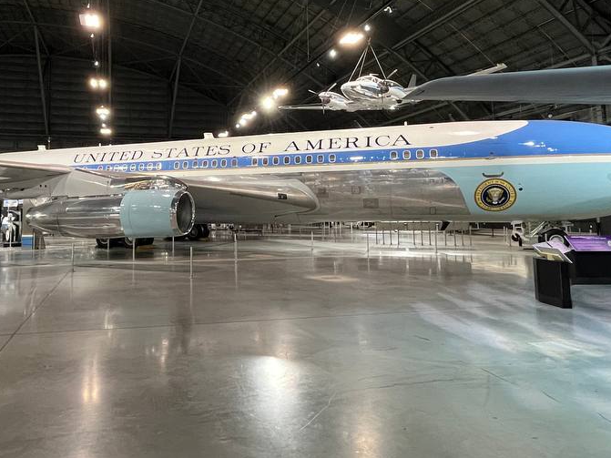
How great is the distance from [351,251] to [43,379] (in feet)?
38.3

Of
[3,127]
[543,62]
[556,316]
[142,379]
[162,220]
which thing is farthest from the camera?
[3,127]

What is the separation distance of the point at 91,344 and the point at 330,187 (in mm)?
7922

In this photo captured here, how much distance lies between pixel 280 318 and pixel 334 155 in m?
6.60

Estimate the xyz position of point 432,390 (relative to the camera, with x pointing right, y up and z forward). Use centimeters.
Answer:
(81, -108, 342)

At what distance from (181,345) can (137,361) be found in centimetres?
55

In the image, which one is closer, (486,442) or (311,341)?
(486,442)

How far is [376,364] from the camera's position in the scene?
12.7 feet

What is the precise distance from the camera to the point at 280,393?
319 centimetres

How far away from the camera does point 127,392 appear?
299cm

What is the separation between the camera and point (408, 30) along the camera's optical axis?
1951 cm

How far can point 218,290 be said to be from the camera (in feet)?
22.3

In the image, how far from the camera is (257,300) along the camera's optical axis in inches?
244

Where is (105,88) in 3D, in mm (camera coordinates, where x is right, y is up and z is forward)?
(-15259, 10571, 28816)

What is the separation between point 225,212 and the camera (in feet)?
38.7

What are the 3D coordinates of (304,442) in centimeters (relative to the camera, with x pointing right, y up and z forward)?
(-6, -113, 257)

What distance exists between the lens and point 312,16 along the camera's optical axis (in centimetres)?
2026

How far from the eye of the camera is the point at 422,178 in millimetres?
10502

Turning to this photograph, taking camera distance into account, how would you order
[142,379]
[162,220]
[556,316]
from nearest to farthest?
[142,379] < [556,316] < [162,220]

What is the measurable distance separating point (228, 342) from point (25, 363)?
1.79 meters

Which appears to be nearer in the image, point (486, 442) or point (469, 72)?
point (486, 442)

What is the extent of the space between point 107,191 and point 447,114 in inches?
929

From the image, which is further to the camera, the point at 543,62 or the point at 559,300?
the point at 543,62
